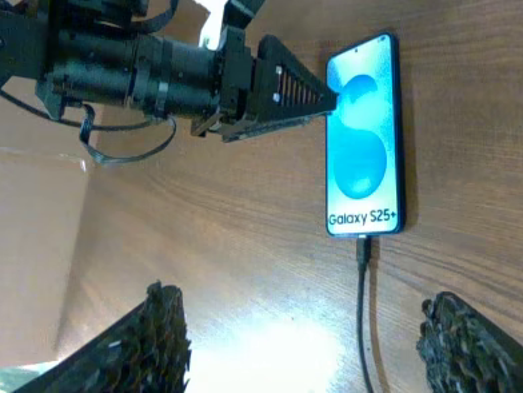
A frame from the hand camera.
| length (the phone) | 16.1 centimeters |
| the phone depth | 35.1 centimeters |
